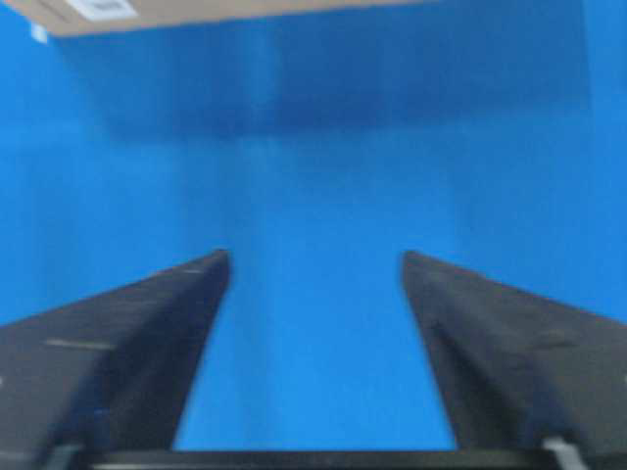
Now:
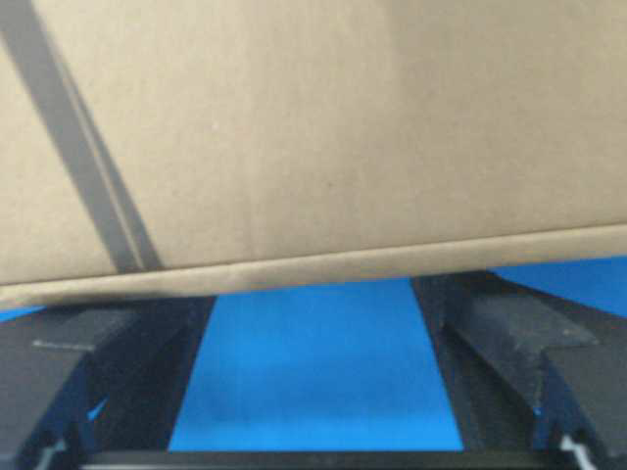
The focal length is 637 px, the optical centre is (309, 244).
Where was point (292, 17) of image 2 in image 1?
out of view
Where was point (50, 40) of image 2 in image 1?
out of view
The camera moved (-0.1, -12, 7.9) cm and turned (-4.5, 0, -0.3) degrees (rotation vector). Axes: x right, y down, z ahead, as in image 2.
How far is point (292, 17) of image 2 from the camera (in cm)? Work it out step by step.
Match in image 1: out of view, so can't triangulate
Depth ~ 8.0 cm
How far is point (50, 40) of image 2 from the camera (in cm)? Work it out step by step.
Match in image 1: out of view, so can't triangulate
Depth ~ 8.4 cm
